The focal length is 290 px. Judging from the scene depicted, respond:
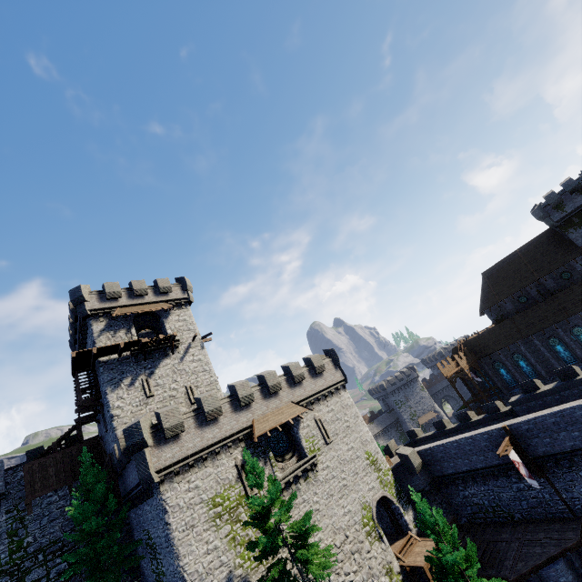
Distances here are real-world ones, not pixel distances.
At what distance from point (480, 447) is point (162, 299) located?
33771 millimetres

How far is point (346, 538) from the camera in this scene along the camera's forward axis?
22.3 meters

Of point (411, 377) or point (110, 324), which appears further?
point (411, 377)

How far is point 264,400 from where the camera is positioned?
2534 cm

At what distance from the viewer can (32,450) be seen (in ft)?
94.6

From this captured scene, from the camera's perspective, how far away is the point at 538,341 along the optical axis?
41031 mm

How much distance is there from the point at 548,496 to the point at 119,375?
36382 millimetres

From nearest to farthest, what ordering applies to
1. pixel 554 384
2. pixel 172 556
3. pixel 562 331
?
pixel 172 556, pixel 554 384, pixel 562 331

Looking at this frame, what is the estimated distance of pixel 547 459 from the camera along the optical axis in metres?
21.9

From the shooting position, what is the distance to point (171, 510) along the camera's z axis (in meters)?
18.3

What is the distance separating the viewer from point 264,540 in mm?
15922

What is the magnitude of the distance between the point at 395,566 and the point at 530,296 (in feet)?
133

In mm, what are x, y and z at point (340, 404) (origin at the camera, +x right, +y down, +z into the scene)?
(5072, 11587, 29781)

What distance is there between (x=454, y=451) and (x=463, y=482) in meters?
3.01

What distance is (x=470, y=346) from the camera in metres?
48.7

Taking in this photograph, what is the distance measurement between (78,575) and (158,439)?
15.5 meters

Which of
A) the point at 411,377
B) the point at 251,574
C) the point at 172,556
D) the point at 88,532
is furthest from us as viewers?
the point at 411,377

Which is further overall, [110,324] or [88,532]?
[110,324]

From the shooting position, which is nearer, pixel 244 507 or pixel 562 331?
pixel 244 507

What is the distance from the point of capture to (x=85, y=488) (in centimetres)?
2244

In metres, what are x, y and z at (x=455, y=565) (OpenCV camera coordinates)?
(9.54, 15.93, 16.91)

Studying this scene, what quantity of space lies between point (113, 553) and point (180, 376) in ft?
43.1

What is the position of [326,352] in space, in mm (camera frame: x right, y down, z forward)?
(4023, 6875, 32594)
